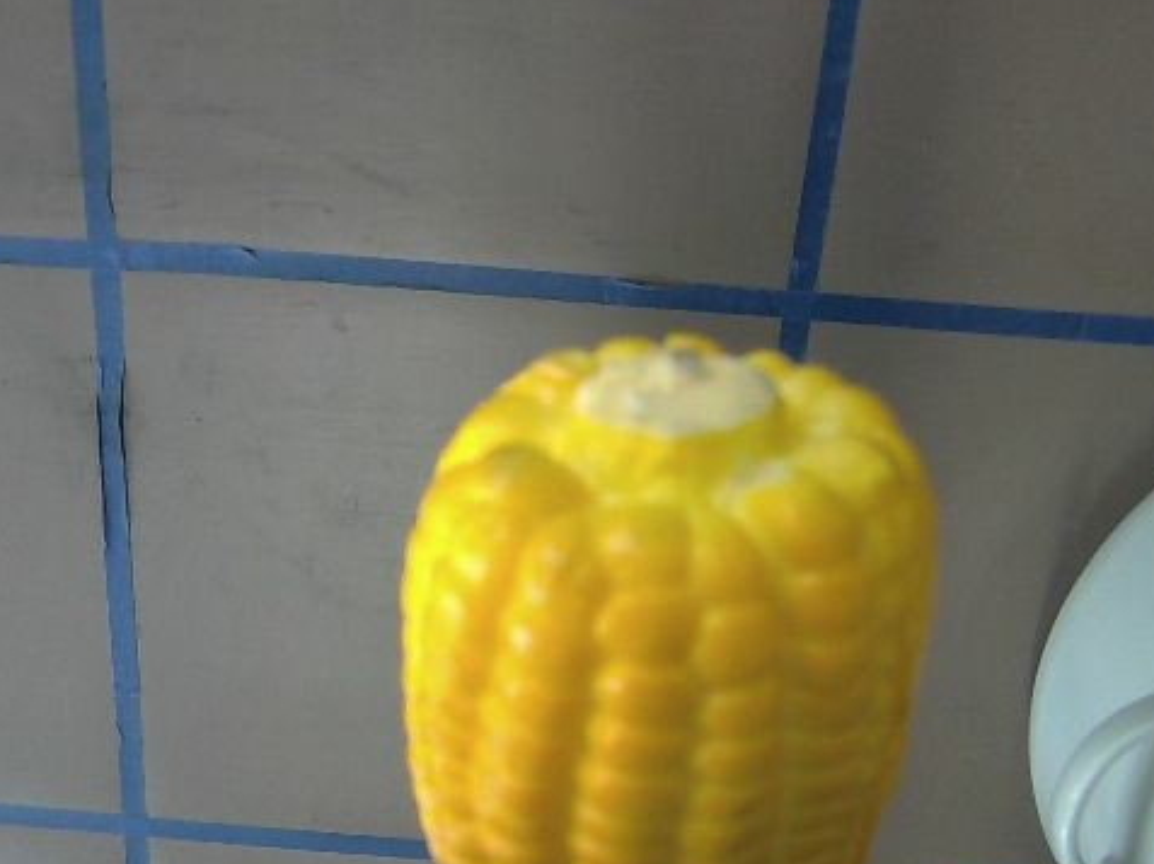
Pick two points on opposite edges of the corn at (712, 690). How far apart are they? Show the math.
Real size ≈ 4.9 cm
Opposite edges: (405, 690), (913, 690)
Size in pixels = 913 − 405 = 508 px
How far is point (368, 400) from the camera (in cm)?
39.9
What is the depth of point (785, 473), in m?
0.10
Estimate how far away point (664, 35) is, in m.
0.36
